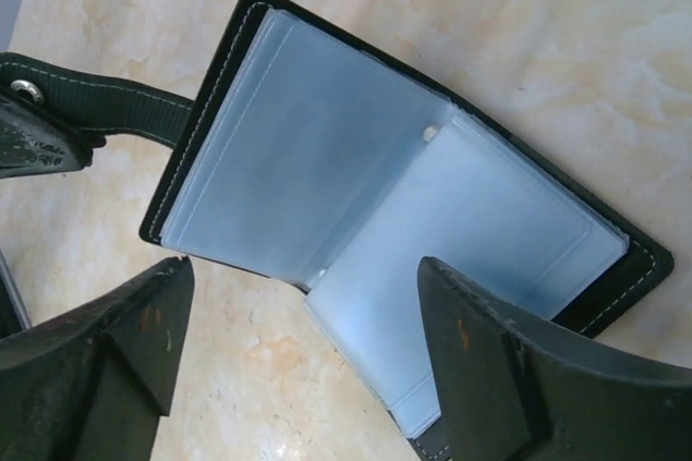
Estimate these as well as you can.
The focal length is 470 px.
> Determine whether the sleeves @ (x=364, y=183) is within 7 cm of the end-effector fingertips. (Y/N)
Y
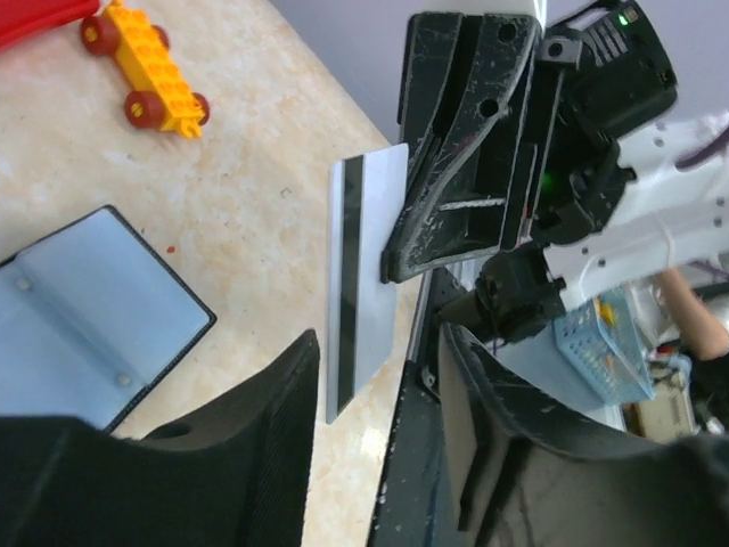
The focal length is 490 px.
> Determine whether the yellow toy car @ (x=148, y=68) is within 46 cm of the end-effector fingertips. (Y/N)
Y
